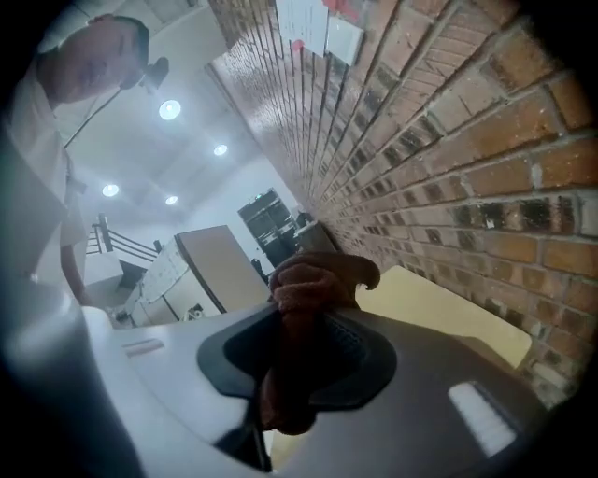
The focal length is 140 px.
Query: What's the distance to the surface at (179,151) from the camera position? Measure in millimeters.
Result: 3539 millimeters.
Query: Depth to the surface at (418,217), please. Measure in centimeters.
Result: 32.2 centimeters.
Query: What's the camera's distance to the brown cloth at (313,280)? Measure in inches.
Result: 3.8 inches.
